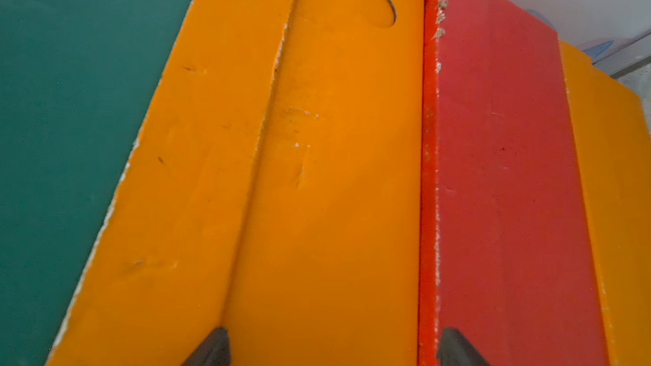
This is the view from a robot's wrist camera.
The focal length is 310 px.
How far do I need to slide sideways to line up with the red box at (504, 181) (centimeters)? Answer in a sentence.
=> The TCP must translate sideways to align with the red box at (504, 181), by 8.5 centimeters right.
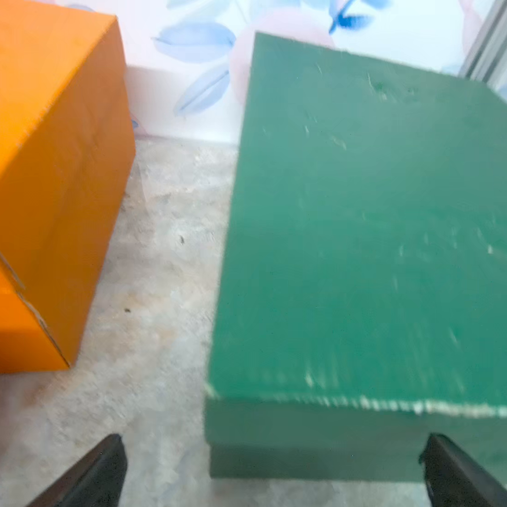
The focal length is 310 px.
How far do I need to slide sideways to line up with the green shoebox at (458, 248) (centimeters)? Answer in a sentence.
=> The TCP must translate sideways to align with the green shoebox at (458, 248), by 7.9 centimeters right.
